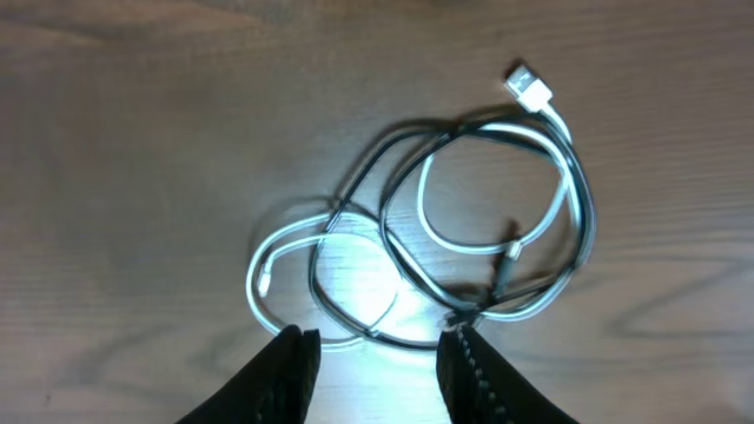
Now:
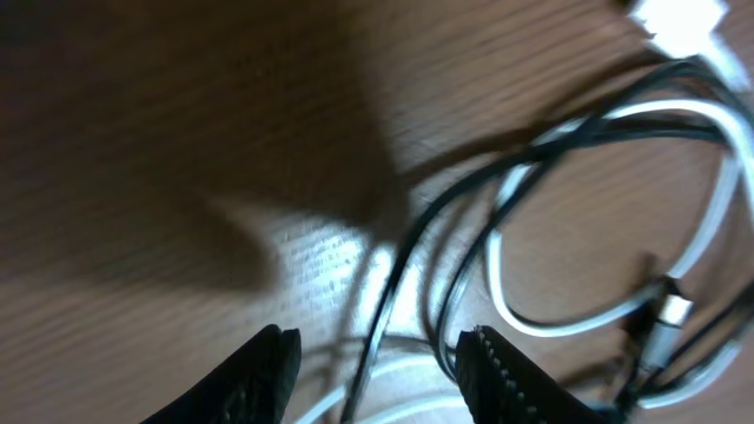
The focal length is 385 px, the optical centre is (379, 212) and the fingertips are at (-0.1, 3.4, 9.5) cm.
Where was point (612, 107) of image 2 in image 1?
[494, 123]
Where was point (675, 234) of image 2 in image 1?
[532, 215]
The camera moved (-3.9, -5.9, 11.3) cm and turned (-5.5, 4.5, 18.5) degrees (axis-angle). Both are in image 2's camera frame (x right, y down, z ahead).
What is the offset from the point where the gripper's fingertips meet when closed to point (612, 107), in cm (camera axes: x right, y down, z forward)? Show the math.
In image 1: (494, 123)
Lens distortion: small
Corrected for the turn = (494, 123) rotated by (5.5, -4.5, -18.5) degrees = (425, 58)
Disparity in x = 425 - 612 = -187 px
Pixels from centre = 425 - 379 = 46 px
Depth = (focal length · move right - pixels from centre · move ahead) / disparity = (385 · (-3.9) - 46 · 11.3) / (-187) = (-1501.5 - 519.8) / (-187) = -2021.3 / (-187) = 10.8 cm
Right of the camera = (x - centre x) · depth / focal length = (612 - 379) · 10.8 / 385 = 6.5 cm
Down from the camera = (y - centre y) · depth / focal length = (107 - 212) · 10.8 / 385 = -2.9 cm
Offset = (right, down, depth) - fingertips = (6.5, -2.9, 10.8) - (-0.1, 3.4, 9.5) = (6.6, -6.3, 1.3) cm
Between the fingers? no
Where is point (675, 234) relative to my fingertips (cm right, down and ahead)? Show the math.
In image 1: (532, 215)
Lens distortion: small
Corrected for the turn = (532, 215) rotated by (5.5, -4.5, -18.5) degrees = (487, 136)
Disparity in x = 487 - 675 = -188 px
Pixels from centre = 487 - 379 = 108 px
Depth = (focal length · move right - pixels from centre · move ahead) / disparity = (385 · (-3.9) - 108 · 11.3) / (-188) = (-1501.5 - 1220.4) / (-188) = -2721.9 / (-188) = 14.5 cm
Right of the camera ≈ 11.3 cm
Down from the camera ≈ 0.9 cm
Offset = (right, down, depth) - fingertips = (11.3, 0.9, 14.5) - (-0.1, 3.4, 9.5) = (11.4, -2.5, 5.0) cm
Between the fingers? no
